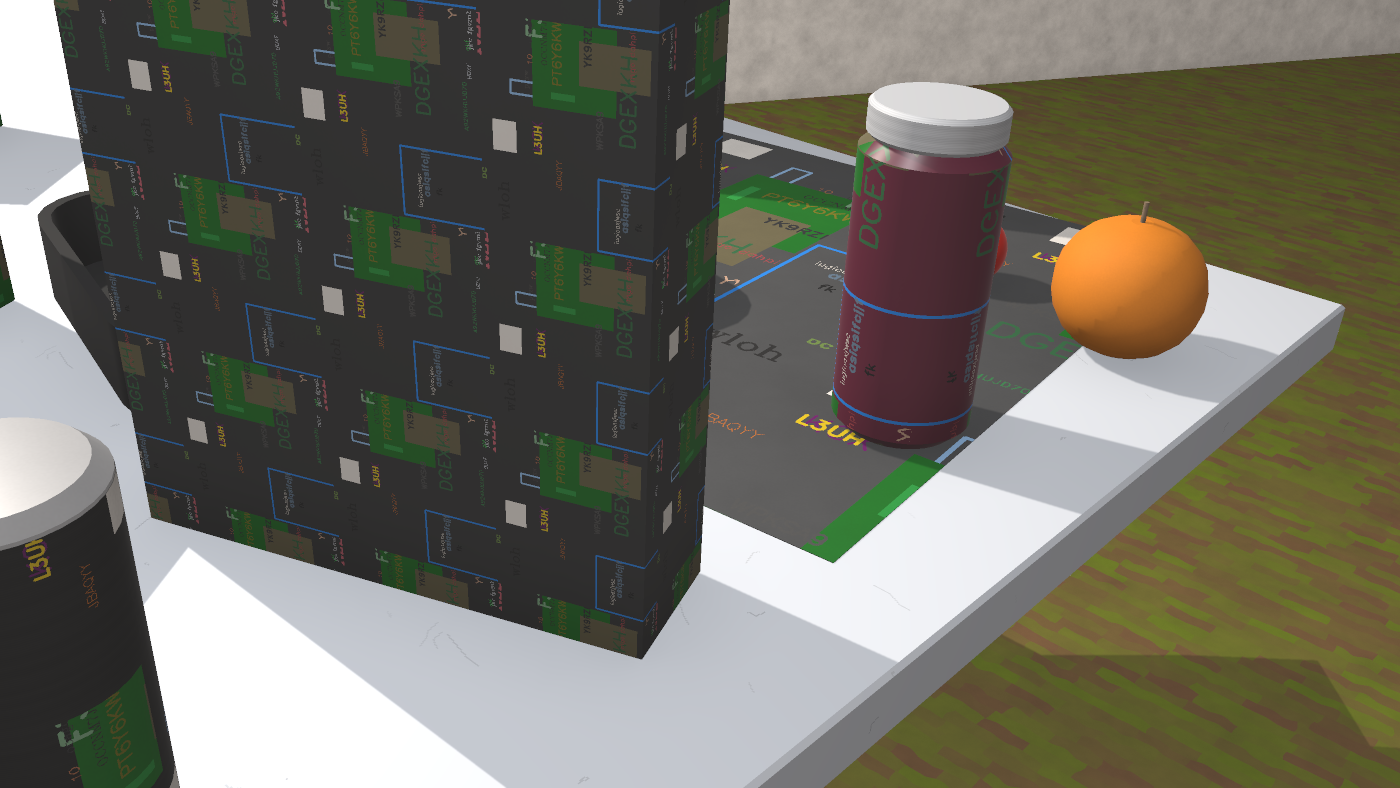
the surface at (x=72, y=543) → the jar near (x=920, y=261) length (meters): 0.34
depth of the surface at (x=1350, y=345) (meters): 2.14
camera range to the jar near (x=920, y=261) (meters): 0.52
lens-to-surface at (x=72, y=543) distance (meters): 0.28
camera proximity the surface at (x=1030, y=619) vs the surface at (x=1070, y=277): surface at (x=1070, y=277)
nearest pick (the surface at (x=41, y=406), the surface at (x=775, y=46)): surface at (x=41, y=406)
